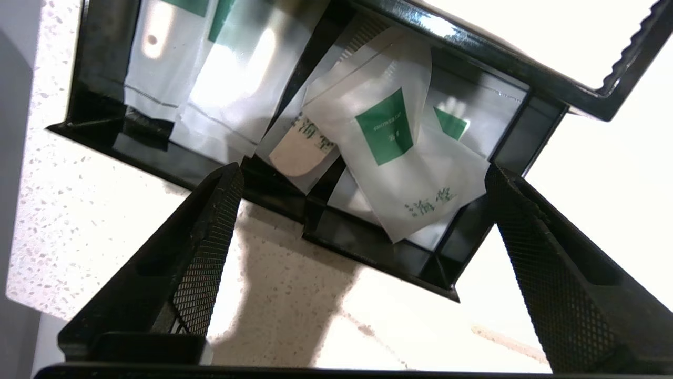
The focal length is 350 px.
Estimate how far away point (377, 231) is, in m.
0.197
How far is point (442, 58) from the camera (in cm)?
16.8
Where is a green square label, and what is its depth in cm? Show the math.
Position in the image: (384, 122)
Edges: (378, 103), (402, 154)
Apparent span = √((402 − 378)² + (154 − 103)²) = 56 px
Real span ≈ 2.8 cm
Depth = focal length × real span / apparent span = 350 × 2.8 / 56 = 17.5 cm
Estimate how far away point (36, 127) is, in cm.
21.8
